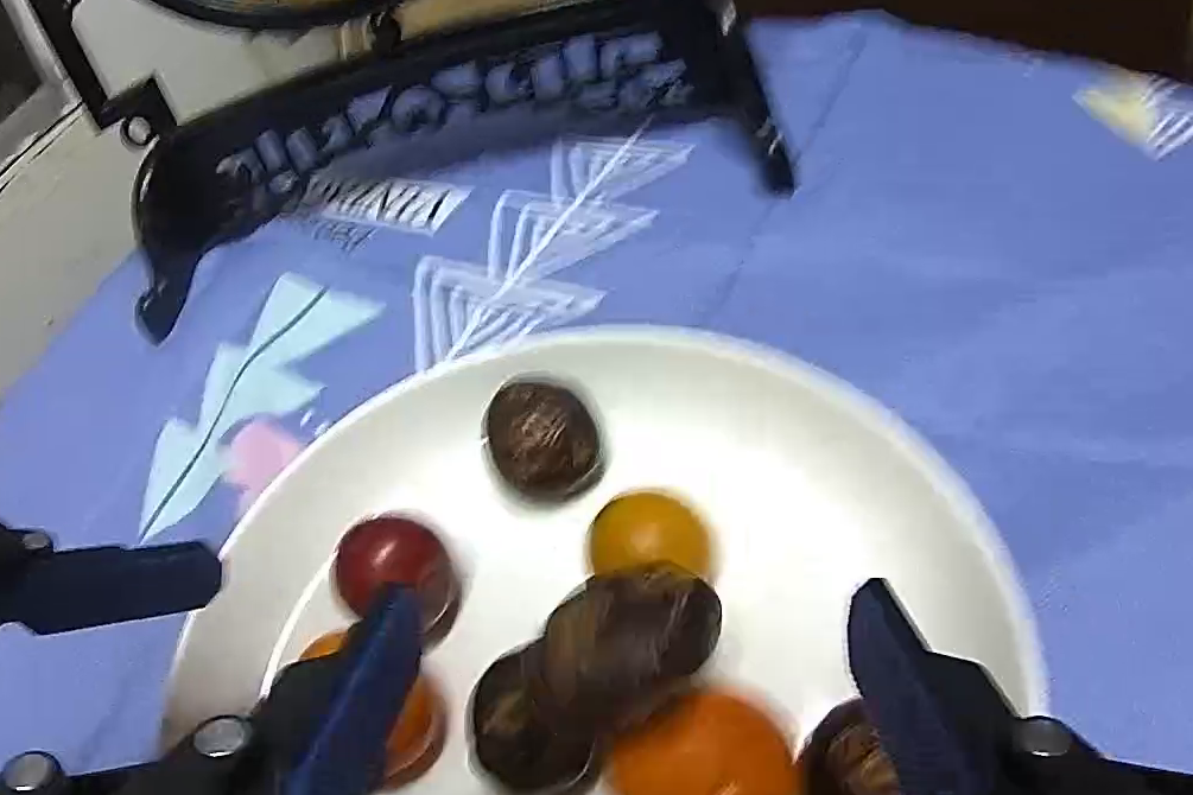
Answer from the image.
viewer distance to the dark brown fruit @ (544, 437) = 0.232 m
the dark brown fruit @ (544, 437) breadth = 0.036 m
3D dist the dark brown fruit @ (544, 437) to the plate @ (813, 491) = 0.087 m
